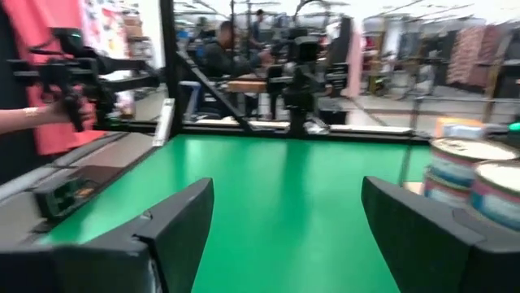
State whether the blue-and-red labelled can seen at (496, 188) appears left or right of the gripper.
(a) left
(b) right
b
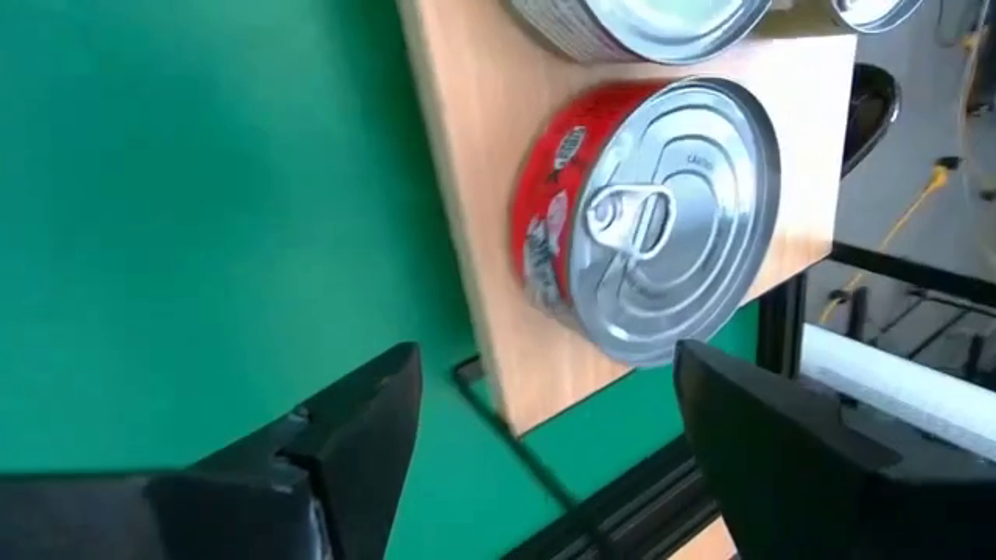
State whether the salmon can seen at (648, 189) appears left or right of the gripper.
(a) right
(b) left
a
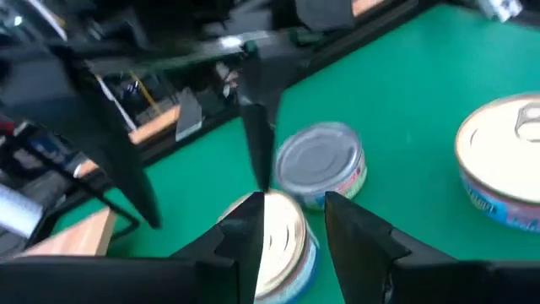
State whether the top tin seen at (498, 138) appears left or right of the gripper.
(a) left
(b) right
b
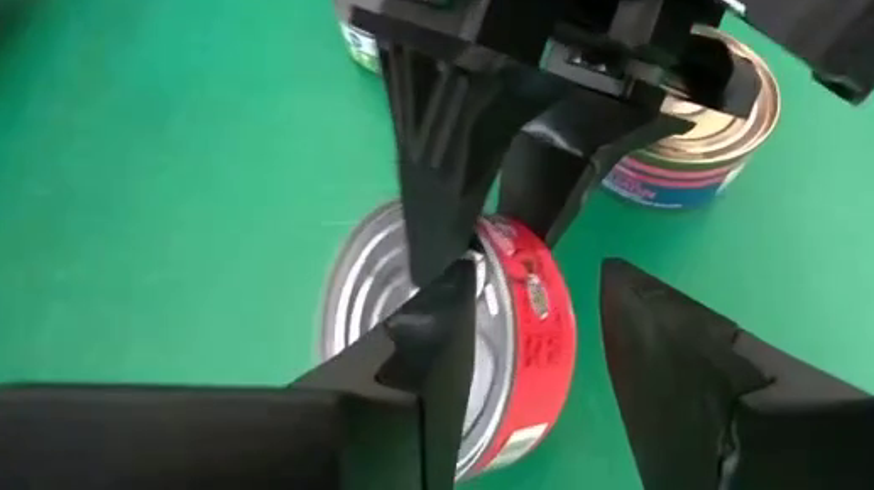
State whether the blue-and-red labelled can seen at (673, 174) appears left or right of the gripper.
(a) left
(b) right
b
